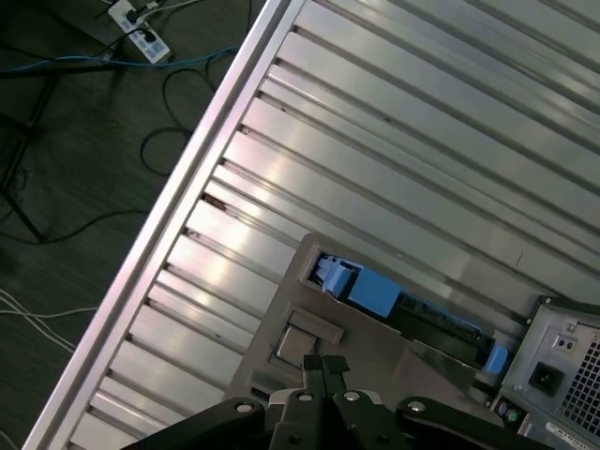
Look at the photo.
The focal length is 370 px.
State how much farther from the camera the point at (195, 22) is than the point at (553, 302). roughly 88.2cm
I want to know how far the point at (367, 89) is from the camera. roughly 38.9cm
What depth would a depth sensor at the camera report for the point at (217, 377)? roughly 37.2cm
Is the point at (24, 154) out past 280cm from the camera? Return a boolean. false
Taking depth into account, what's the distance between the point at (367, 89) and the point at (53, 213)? roughly 118.3cm
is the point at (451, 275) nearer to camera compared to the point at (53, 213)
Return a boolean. true
